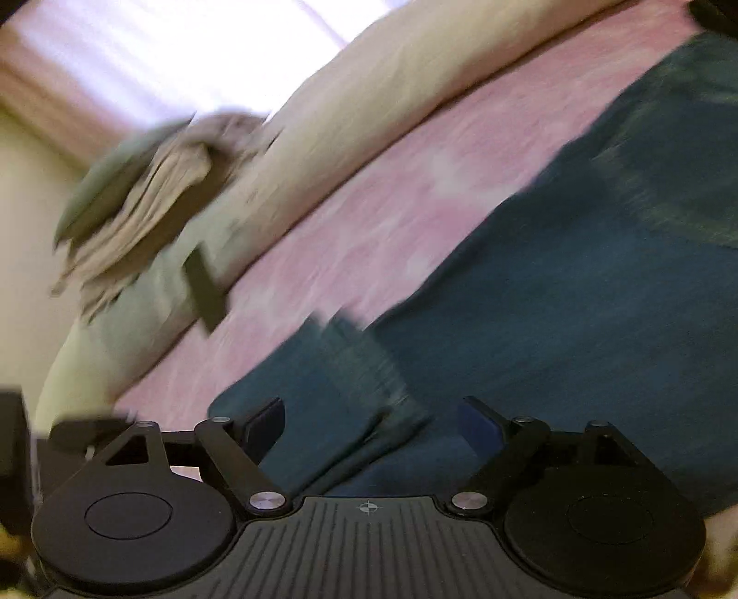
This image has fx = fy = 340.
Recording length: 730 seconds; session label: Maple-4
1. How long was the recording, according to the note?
The recording was 730 seconds long.
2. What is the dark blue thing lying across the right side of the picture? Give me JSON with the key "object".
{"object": "pair of jeans"}
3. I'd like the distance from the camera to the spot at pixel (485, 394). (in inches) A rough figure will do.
8 in
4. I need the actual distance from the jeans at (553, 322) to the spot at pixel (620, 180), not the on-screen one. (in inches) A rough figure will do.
5 in
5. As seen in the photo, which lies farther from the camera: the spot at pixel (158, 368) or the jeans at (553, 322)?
the spot at pixel (158, 368)
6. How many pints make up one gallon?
Eight pints.
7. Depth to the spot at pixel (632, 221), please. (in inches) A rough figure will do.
7 in
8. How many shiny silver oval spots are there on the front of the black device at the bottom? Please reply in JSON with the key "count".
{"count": 2}
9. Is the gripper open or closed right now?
It's open.
